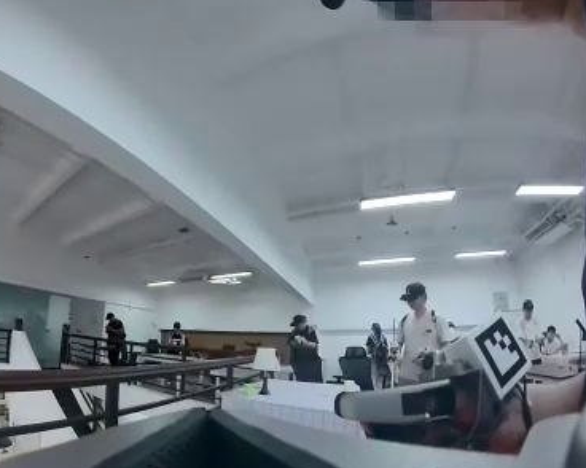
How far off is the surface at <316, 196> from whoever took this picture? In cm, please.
445.5 centimetres
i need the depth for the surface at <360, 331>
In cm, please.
602.3 centimetres
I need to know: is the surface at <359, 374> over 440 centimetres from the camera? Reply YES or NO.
NO
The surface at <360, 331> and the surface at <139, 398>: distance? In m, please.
5.369 metres
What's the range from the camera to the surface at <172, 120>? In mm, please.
1625 millimetres
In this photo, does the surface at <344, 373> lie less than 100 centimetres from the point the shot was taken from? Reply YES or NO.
NO
